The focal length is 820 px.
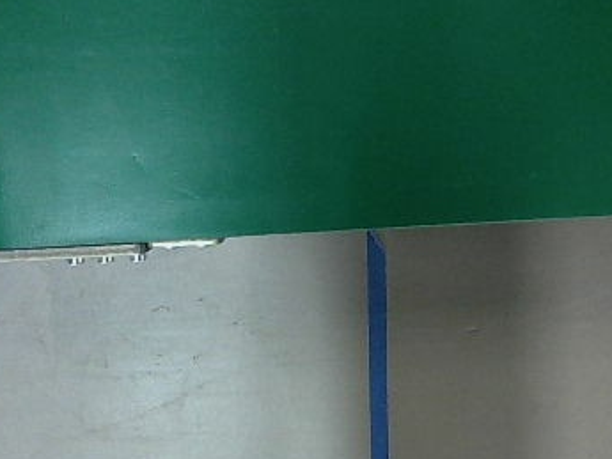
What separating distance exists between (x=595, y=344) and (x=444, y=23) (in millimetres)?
201

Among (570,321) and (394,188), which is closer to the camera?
(394,188)

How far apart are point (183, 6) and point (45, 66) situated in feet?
0.21

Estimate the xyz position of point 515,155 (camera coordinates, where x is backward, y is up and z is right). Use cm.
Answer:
(-36.3, 3.3, 9.2)

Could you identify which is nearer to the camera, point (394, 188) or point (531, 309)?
point (394, 188)

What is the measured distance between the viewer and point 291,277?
17.40 inches

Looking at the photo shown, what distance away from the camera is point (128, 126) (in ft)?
1.19

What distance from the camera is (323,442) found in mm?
454

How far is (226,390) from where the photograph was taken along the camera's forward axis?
0.45 m

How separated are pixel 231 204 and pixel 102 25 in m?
0.09

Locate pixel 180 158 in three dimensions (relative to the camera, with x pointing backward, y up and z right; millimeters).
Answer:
(-365, 31, -55)

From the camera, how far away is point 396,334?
446 mm

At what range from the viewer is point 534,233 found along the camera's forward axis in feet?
1.43

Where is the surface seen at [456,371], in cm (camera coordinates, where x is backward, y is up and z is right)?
(-44.8, -7.8, 8.3)

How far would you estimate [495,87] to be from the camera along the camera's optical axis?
0.36 metres

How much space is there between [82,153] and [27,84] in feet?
0.12

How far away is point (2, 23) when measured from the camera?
35.9 centimetres

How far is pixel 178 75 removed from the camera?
36.1 centimetres

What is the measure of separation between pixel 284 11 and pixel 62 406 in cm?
24.8

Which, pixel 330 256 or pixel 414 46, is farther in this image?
pixel 330 256

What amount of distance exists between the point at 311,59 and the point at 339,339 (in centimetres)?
16.0
